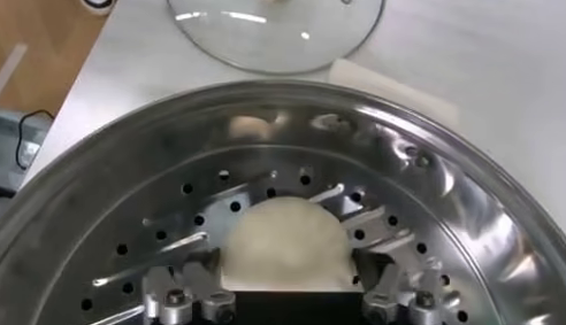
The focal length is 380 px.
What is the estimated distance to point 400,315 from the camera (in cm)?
15.5

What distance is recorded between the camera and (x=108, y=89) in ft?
1.377

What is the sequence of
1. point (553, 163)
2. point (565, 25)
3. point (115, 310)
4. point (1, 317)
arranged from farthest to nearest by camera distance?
point (565, 25) → point (553, 163) → point (115, 310) → point (1, 317)

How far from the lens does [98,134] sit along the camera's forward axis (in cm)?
17.4

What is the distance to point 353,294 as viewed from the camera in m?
0.165

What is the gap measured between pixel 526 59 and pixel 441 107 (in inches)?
5.45

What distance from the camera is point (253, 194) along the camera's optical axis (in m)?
0.245

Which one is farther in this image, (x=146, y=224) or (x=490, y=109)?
(x=490, y=109)

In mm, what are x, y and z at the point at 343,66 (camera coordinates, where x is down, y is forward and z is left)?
(-113, 447, -70)

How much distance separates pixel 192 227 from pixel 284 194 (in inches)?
2.48

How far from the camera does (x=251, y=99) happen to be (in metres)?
0.204

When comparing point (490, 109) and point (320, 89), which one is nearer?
point (320, 89)

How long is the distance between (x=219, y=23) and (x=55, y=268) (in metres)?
0.339

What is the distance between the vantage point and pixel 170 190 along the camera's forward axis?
0.240 meters

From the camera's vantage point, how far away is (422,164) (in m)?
0.214

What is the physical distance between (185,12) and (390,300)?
41.6cm

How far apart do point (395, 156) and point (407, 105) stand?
0.240m

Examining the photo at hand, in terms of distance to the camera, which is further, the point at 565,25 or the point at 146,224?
the point at 565,25

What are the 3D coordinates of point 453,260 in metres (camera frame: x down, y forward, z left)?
(0.059, 0.231, -0.103)

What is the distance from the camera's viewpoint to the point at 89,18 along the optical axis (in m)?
1.296

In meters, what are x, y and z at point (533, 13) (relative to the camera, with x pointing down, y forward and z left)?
(-0.195, 0.501, -0.325)

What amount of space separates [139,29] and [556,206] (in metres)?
0.515

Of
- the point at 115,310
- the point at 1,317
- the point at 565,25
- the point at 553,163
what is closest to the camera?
the point at 1,317
